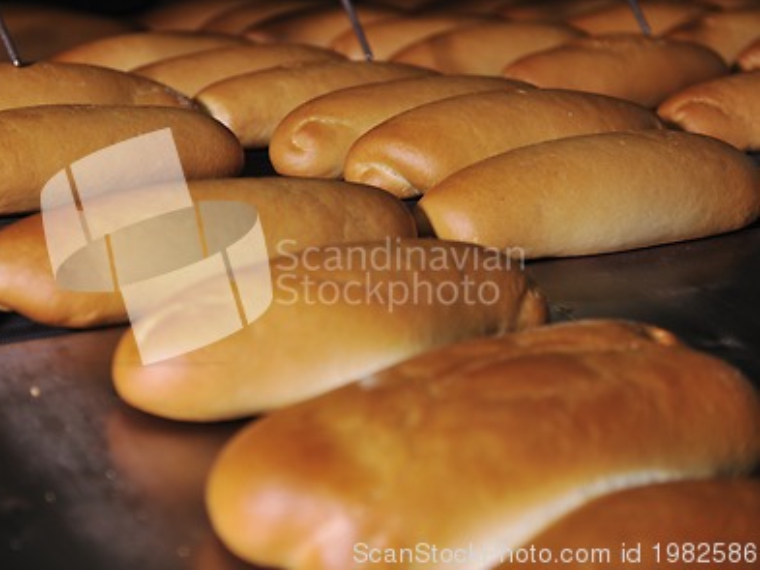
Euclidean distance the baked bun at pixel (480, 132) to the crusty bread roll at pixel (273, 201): 204 millimetres
